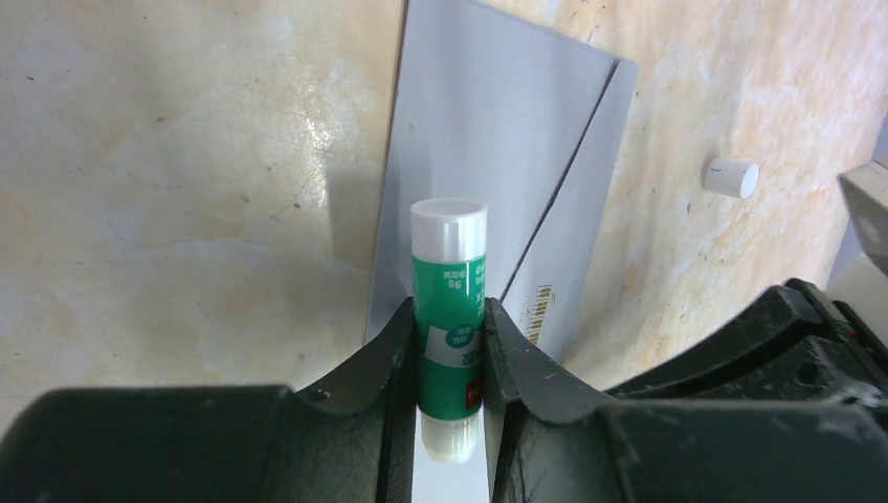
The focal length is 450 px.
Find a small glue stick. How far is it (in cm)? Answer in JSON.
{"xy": [448, 220], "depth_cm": 10.8}
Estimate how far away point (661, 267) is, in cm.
25.9
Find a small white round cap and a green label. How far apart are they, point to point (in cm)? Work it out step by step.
Small white round cap: pixel (448, 435), depth ≈ 13.0 cm
Green label: pixel (448, 283), depth ≈ 11.3 cm
Difference across the image ≈ 4.5 cm
Depth difference = 13.0 - 11.3 = 1.7 cm
Distance = √(difference across the image² + depth difference²) = √(4.5² + 1.7²) = 4.8 cm
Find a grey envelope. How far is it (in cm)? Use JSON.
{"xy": [513, 99], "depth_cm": 15.3}
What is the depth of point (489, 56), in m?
0.141
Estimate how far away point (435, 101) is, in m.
0.135
